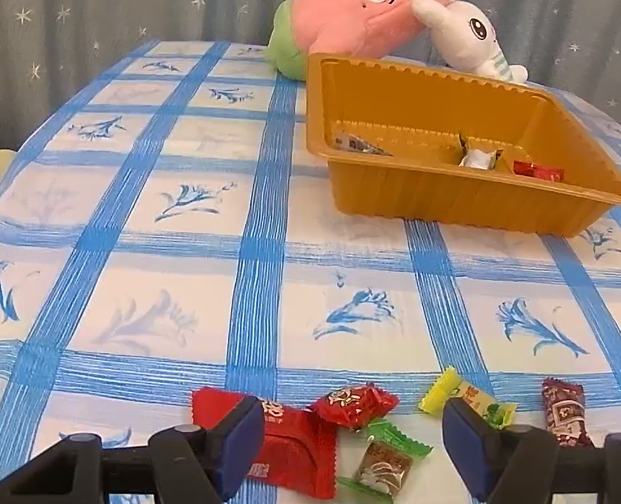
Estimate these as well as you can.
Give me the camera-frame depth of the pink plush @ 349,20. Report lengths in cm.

~51.3 centimeters.

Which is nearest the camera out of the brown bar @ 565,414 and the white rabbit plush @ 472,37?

The brown bar.

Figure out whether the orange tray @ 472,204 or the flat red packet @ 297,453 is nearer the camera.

The flat red packet.

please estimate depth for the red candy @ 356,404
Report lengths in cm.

~20.4 centimeters.

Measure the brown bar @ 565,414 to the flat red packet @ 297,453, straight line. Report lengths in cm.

~14.0 centimeters.

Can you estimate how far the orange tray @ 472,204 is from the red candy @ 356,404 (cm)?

~19.8 centimeters.

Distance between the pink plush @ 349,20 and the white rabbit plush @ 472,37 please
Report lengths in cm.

~14.5 centimeters.

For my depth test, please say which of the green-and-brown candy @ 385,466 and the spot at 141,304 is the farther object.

The spot at 141,304.

